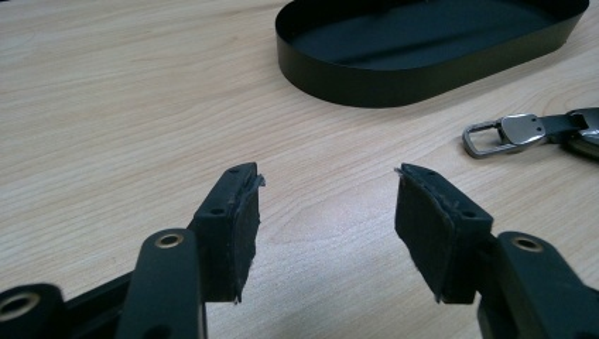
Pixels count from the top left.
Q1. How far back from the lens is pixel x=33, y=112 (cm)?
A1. Depth: 22.7 cm.

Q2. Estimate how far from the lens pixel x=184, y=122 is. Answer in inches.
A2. About 8.4 in.

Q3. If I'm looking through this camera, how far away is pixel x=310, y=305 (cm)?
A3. Depth: 13.1 cm.

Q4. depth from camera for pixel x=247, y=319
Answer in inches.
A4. It's 5.0 in away.

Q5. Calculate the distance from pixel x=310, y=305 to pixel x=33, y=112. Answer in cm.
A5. Estimated: 24.7 cm.

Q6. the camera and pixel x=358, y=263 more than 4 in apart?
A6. yes

